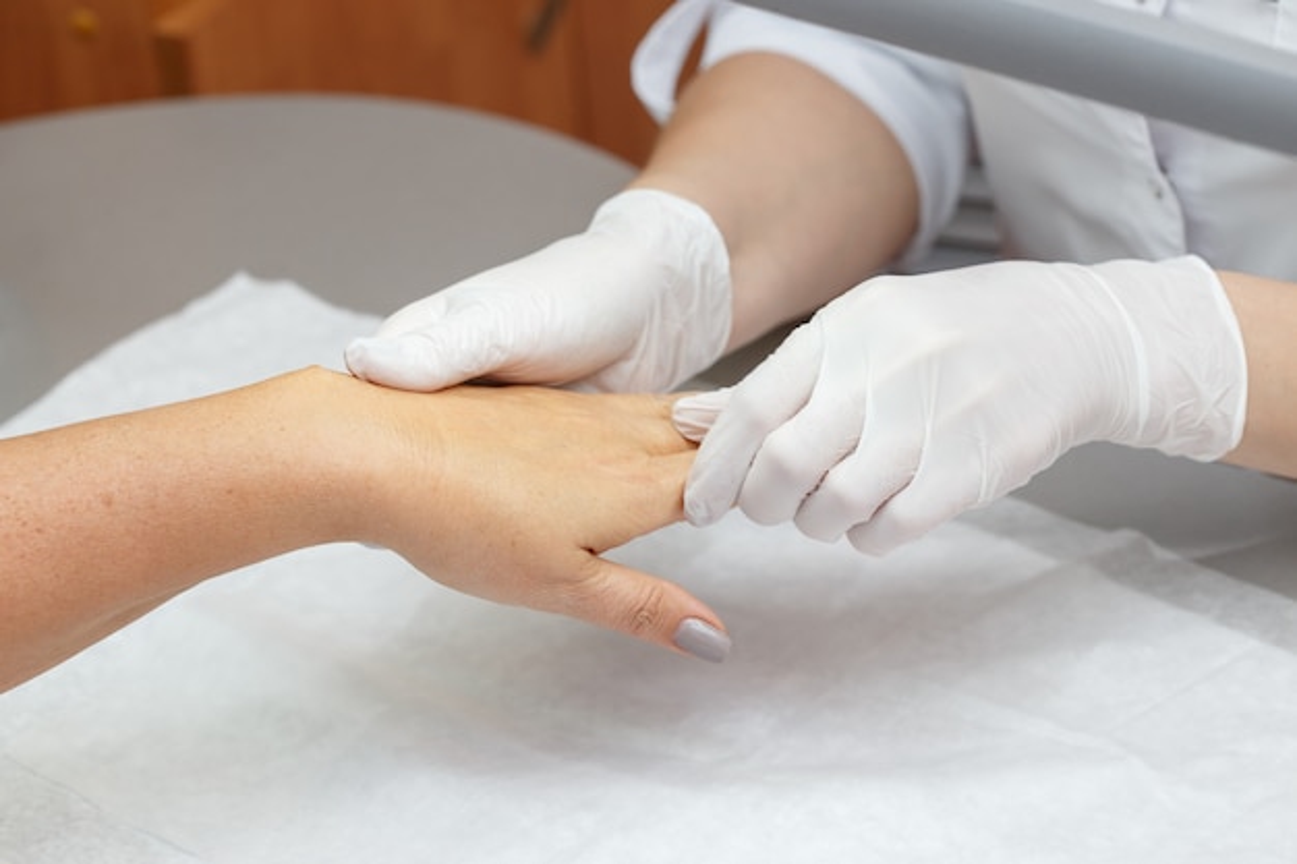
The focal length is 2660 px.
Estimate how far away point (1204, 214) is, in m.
1.060
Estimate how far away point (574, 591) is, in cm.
88.7
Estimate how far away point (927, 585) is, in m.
0.960
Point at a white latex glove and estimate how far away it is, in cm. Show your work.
Position in the image: (966, 394)
Endpoints: (697, 461), (1235, 328)
Apparent size = sqrt((1235 - 697)^2 + (461 - 328)^2) = 554 px
True size: about 18.5 cm
Distance from the camera = focal length * true size / apparent size = 2660 * 18.5 / 554 = 88.8 cm
